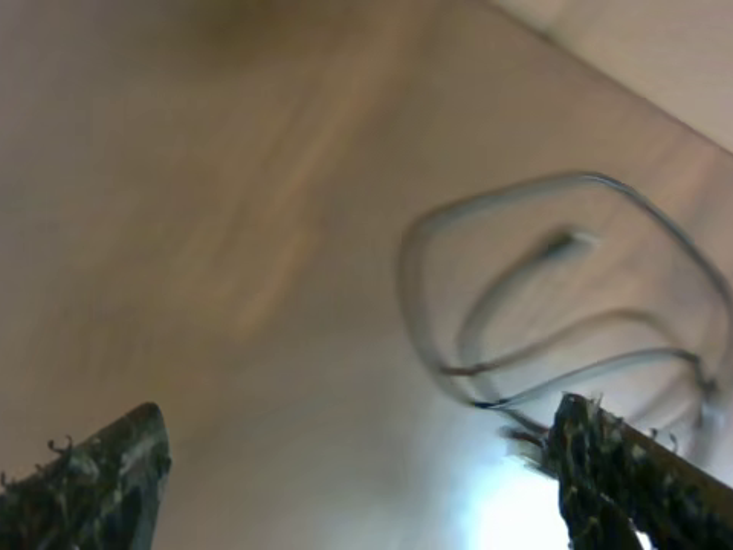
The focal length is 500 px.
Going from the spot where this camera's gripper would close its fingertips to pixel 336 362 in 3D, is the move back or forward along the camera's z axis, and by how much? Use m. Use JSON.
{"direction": "forward", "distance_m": 0.227}

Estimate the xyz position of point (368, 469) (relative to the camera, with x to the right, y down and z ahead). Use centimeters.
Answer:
(0.1, 12.7, 32.4)

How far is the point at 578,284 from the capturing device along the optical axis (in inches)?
12.20

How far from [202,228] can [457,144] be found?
172mm

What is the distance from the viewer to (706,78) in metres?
0.25

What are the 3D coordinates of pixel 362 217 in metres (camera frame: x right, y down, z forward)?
(-0.003, -0.036, 0.315)

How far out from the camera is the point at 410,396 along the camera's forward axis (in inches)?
12.60

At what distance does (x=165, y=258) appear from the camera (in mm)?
324

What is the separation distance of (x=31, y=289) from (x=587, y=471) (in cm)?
36.3

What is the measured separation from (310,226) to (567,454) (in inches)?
9.37

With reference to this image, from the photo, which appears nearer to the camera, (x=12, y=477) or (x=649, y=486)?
(x=649, y=486)

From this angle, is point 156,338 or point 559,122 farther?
point 156,338

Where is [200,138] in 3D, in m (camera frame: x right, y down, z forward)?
(-0.108, -0.089, 0.319)

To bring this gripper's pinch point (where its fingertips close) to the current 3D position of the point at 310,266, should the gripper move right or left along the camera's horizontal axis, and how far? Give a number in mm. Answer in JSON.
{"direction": "left", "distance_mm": 32}

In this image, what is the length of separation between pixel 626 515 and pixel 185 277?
29.4cm

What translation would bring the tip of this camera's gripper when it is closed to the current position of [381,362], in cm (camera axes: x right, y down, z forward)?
(1.3, 2.2, 22.5)

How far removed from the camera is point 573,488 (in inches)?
3.96

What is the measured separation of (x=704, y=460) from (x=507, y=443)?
0.392 ft

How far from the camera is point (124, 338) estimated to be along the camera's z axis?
32.9cm

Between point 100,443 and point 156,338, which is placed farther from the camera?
point 156,338

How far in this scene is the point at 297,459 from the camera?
327 mm

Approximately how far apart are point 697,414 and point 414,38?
0.952 ft

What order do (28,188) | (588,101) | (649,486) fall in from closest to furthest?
(649,486) < (588,101) < (28,188)

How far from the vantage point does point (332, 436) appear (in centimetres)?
32.4

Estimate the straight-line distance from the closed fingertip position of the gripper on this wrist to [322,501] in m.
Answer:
0.26

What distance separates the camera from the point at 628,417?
12.31 inches

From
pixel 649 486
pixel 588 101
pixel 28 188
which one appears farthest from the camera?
pixel 28 188
